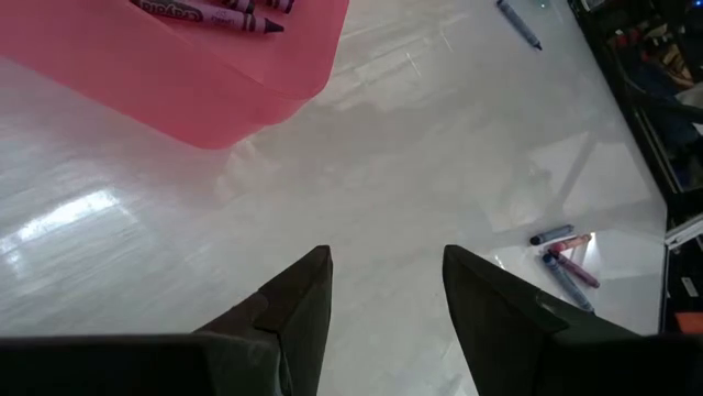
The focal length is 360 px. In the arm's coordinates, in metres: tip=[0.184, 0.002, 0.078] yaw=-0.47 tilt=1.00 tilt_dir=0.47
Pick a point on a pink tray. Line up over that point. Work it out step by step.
Pink tray: at (211, 83)
Where the gripper would land: (266, 291)
Offset right in the image ≈ -0.054 m
Offset up in the image ≈ 0.056 m
Image right, in the arm's axes = (cos(yaw), sin(yaw)) = (cos(-0.47), sin(-0.47)) = (0.892, -0.453)
Image up, in the arm's axes = (-sin(yaw), cos(yaw)) = (0.453, 0.892)
Move = offset right * image right + offset up * image up = -0.054 * (0.892, -0.453) + 0.056 * (0.453, 0.892) = (-0.023, 0.074) m
New position = tip + move = (0.184, 0.002) + (-0.023, 0.074) = (0.161, 0.076) m
Length of the move = sqrt((-0.023)^2 + 0.074^2) = 0.077 m
Lined up before the move (within 0.02 m)? 0.077 >= 0.02, so no
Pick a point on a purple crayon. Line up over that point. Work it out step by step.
Purple crayon: at (231, 20)
Where the gripper would land: (266, 291)
Offset right in the image ≈ -0.040 m
Offset up in the image ≈ 0.131 m
Image right, in the arm's axes = (cos(yaw), sin(yaw)) = (cos(-0.47), sin(-0.47)) = (0.892, -0.453)
Image up, in the arm's axes = (-sin(yaw), cos(yaw)) = (0.453, 0.892)
Move = offset right * image right + offset up * image up = -0.040 * (0.892, -0.453) + 0.131 * (0.453, 0.892) = (0.024, 0.135) m
New position = tip + move = (0.184, 0.002) + (0.024, 0.135) = (0.208, 0.137) m
Length of the move = sqrt(0.024^2 + 0.135^2) = 0.137 m
Lined up before the move (within 0.02 m)? 0.137 >= 0.02, so no
